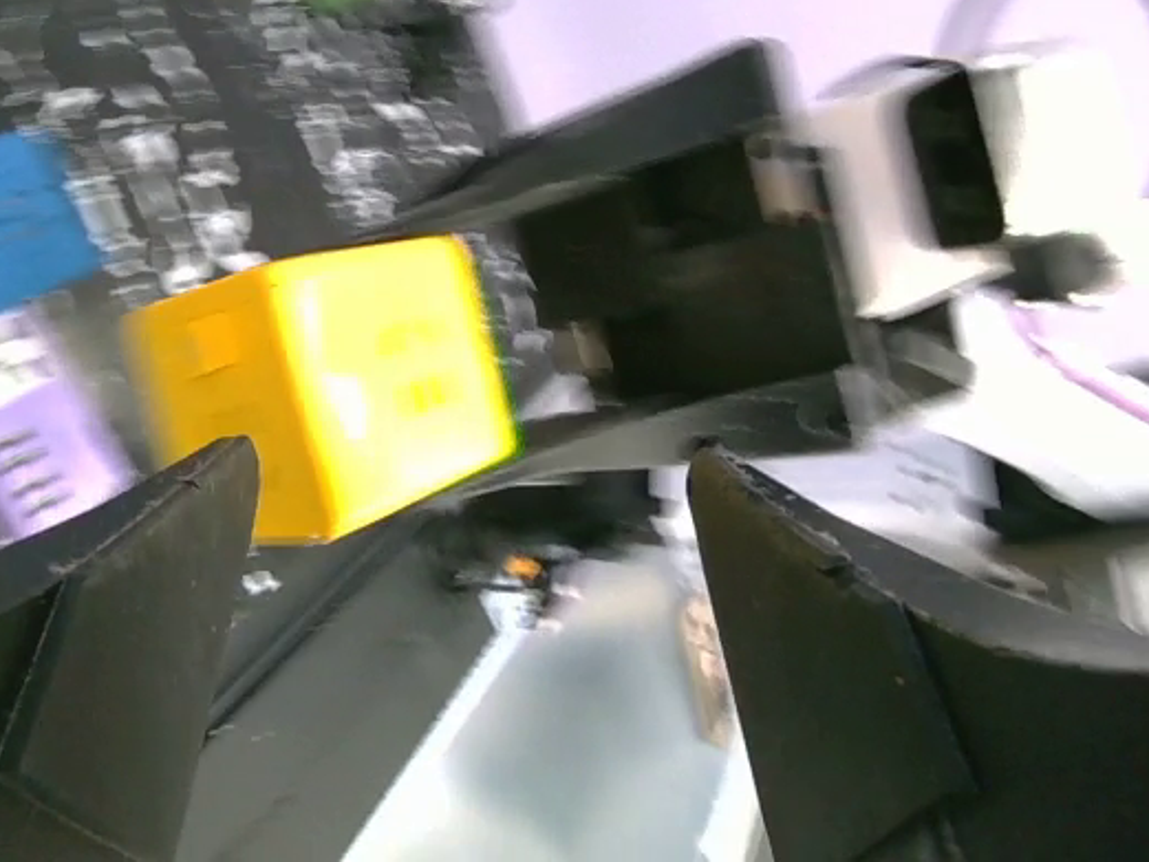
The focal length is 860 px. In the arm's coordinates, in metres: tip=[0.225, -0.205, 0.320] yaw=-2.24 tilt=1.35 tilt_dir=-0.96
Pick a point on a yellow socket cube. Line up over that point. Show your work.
Yellow socket cube: at (351, 360)
Where the gripper would land: (297, 478)
Error right in the image ≈ 0.007 m
Error up in the image ≈ 0.026 m
Image right, in the arm's axes = (cos(yaw), sin(yaw)) = (cos(-2.24), sin(-2.24)) = (-0.620, -0.784)
Image up, in the arm's axes = (-sin(yaw), cos(yaw)) = (0.784, -0.620)
Move = error right × image right + error up × image up = 0.007 × (-0.620, -0.784) + 0.026 × (0.784, -0.620) = (0.016, -0.022) m
Goal = tip + move = (0.225, -0.205) + (0.016, -0.022) = (0.241, -0.227) m
Distance to move = √(0.016² + (-0.022)²) = 0.027 m
Lined up already (within 0.02 m)? 0.027 ≥ 0.02, so no
